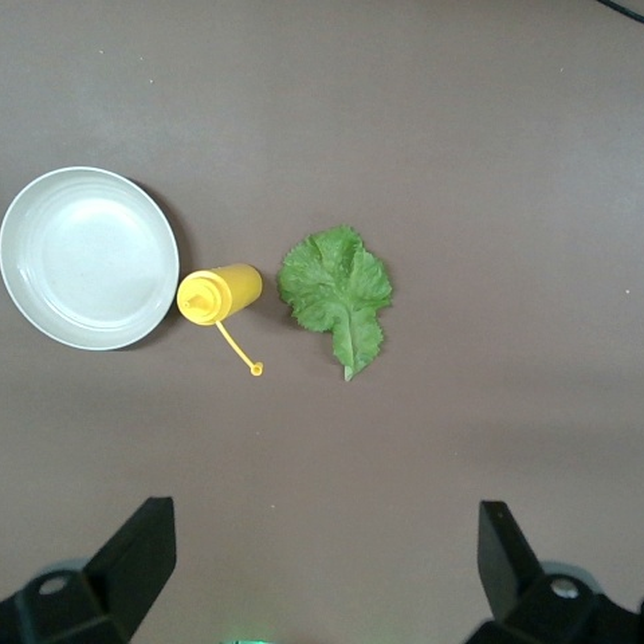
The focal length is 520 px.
### Is the list [the yellow squeeze bottle at pixel [218, 294], the green lettuce leaf] already sorted by image x from smallest to largest, with x growing rightward?
Yes.

### Would denying that the yellow squeeze bottle at pixel [218, 294] is to the right of the green lettuce leaf be a mistake?
No.

